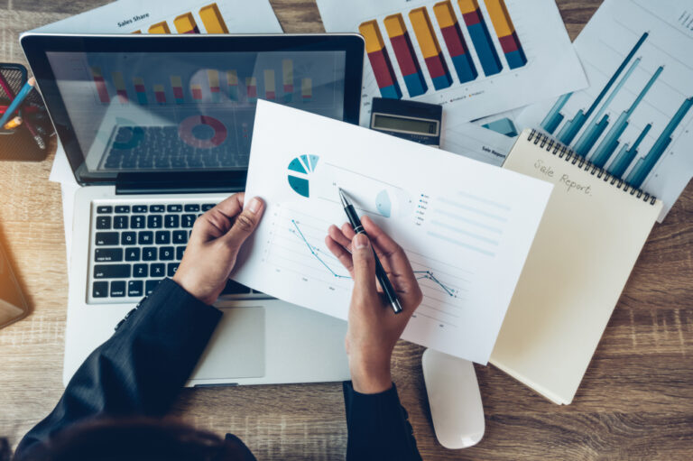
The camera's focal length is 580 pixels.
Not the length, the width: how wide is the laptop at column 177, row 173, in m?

Measured across, the laptop at column 177, row 173 comes to 0.306 m.

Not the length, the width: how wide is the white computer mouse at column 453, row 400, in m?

Measured across, the white computer mouse at column 453, row 400 comes to 0.056 m.

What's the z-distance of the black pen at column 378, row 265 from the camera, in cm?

The black pen at column 378, row 265 is at a depth of 57.9 cm.

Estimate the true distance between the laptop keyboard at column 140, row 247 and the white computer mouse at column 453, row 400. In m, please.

The direct distance between the laptop keyboard at column 140, row 247 and the white computer mouse at column 453, row 400 works out to 0.378 m.

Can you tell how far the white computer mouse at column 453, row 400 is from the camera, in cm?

The white computer mouse at column 453, row 400 sits 62.9 cm from the camera.

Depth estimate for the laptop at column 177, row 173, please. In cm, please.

Seen from the camera, the laptop at column 177, row 173 lies at a depth of 63.2 cm.

